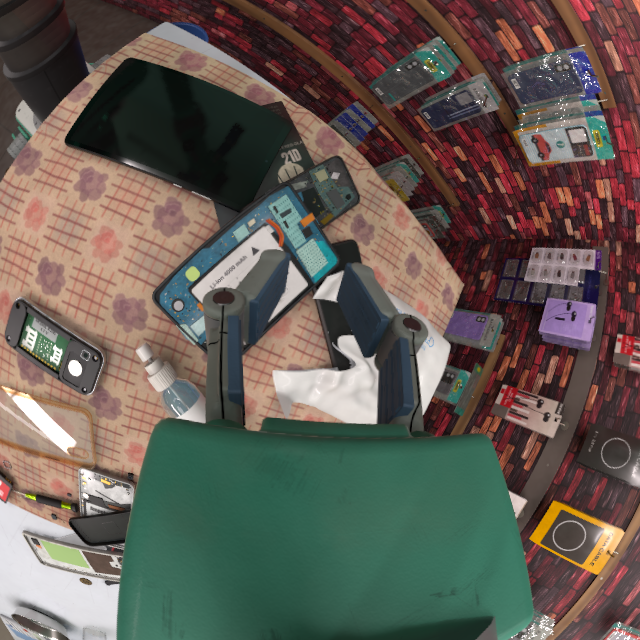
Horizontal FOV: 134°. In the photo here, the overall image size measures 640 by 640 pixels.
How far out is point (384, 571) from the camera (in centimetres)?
2.7

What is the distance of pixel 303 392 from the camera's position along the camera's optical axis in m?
0.299

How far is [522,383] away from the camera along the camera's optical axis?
68.6cm

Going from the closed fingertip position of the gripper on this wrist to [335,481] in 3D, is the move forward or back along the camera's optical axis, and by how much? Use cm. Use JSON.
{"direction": "back", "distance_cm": 8.8}

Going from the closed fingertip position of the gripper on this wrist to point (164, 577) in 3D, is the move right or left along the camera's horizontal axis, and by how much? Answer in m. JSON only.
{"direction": "left", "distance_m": 0.019}

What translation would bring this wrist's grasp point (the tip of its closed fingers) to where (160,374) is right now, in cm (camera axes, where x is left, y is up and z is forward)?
(13.2, -6.1, 7.4)

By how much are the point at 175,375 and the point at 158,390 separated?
2.1 centimetres

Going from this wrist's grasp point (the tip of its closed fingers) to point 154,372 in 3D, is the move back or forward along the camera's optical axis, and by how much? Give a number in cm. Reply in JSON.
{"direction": "forward", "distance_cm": 7.4}

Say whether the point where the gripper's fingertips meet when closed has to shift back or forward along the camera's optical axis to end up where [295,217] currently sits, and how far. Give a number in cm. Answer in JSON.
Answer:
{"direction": "forward", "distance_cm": 11.6}

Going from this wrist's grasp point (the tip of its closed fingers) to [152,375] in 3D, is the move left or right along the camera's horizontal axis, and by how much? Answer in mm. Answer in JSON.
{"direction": "left", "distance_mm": 140}

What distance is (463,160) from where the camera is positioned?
2.562 ft

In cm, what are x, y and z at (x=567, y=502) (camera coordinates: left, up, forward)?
(-65.1, -48.0, 38.4)

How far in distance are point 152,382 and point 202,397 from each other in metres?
0.049

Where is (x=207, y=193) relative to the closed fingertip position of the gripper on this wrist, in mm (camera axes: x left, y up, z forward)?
(100, 100, 88)

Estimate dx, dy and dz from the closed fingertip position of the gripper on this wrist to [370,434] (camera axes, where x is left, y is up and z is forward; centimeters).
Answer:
(-1.3, -3.8, -7.4)

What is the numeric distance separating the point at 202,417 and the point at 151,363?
0.065 metres

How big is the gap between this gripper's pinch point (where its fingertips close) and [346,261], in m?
0.178

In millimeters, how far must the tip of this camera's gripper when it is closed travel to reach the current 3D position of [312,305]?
167

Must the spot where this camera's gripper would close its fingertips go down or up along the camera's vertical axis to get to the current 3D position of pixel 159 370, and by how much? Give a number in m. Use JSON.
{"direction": "down", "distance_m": 0.058}

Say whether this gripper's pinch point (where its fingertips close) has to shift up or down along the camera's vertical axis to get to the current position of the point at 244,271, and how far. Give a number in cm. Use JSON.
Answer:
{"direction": "up", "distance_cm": 2.8}
